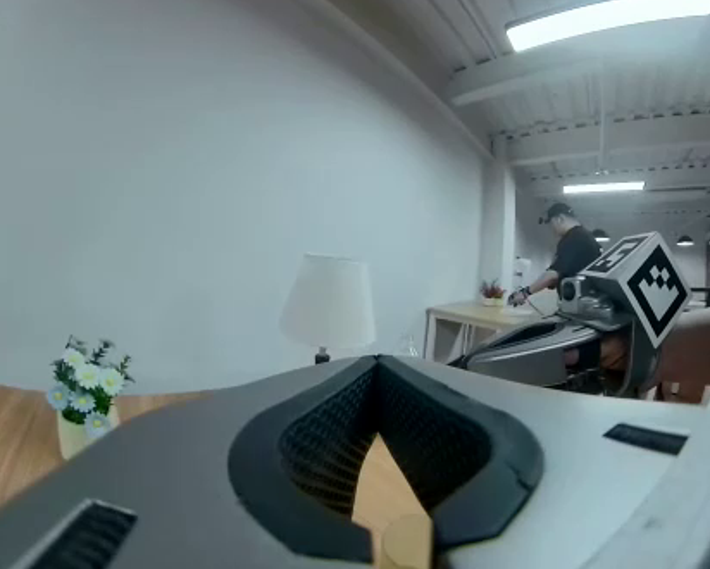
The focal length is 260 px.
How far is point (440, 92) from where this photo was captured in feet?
5.90

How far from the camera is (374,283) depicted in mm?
1774

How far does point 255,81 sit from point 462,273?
8.185ft

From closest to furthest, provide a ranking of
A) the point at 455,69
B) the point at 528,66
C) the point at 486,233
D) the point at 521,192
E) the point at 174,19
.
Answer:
the point at 174,19
the point at 528,66
the point at 455,69
the point at 486,233
the point at 521,192

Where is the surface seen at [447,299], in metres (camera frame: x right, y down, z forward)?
(0.887, 0.164, 2.472)

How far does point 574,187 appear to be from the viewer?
2842 millimetres

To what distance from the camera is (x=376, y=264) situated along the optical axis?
1762 millimetres

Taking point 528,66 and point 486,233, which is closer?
point 528,66

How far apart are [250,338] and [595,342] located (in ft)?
4.34

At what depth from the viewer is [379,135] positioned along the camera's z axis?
1588mm

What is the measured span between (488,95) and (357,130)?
1.39 metres

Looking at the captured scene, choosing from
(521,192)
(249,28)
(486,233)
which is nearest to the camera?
(249,28)

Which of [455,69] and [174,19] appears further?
[455,69]

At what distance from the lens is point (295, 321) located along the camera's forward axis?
0.52 meters

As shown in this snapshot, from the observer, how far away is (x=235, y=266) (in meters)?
1.16

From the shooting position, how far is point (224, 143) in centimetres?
100.0

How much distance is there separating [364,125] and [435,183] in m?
0.92

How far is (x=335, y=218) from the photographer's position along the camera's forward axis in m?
1.48

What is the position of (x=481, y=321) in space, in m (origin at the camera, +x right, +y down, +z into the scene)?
(0.950, 0.314, 1.888)

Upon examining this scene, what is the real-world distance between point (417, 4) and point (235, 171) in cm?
176.6

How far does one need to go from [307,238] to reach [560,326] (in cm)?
130.0

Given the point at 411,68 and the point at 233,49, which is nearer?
the point at 233,49

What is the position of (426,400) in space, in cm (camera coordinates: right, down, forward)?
(2.2, 3.8, 8.1)
